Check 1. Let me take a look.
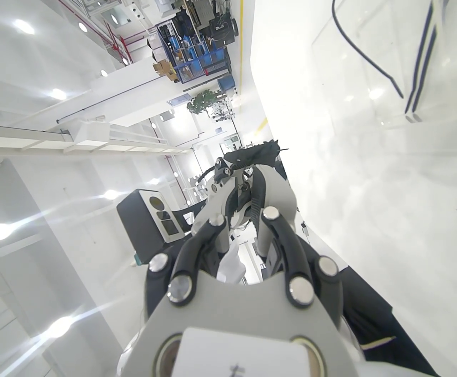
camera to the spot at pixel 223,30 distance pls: Approximately 10 ft.
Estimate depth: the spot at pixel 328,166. Estimated at 1 ft.
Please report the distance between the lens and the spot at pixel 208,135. It's roughly 20 ft from the lens.
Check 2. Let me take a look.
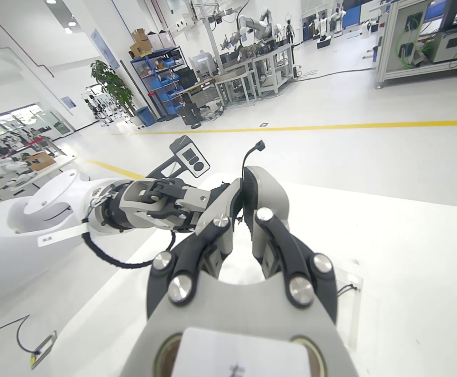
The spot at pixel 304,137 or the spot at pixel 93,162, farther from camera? The farther one is the spot at pixel 93,162.
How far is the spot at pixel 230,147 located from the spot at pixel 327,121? Looks like 4 ft.
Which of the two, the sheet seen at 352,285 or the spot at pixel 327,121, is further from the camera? It's the spot at pixel 327,121.
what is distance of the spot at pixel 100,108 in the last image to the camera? The camera is 17 ft from the spot at pixel 100,108 in the last image.
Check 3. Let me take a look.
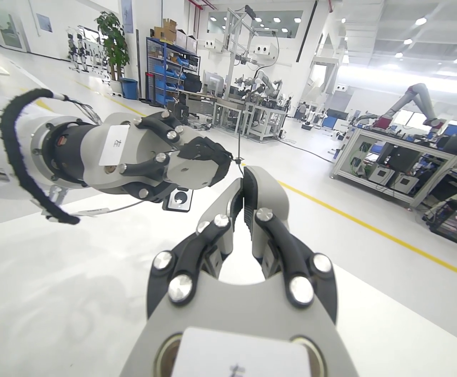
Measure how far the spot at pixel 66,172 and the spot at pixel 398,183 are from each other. 11 ft
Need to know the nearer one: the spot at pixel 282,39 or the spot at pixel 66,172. The spot at pixel 66,172, it seems.
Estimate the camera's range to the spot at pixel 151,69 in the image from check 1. Somewhere near 14 ft.
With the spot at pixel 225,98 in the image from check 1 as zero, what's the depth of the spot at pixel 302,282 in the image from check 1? Looks like -18 ft.
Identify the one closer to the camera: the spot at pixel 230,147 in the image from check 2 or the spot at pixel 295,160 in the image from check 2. The spot at pixel 295,160 in the image from check 2, I think.
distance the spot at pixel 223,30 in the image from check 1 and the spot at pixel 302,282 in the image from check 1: That's roughly 13 ft.
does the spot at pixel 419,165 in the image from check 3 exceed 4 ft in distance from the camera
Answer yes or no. Yes
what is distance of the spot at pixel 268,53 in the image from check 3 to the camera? 14 ft, roughly.
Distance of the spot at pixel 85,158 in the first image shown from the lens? Around 14 ft.
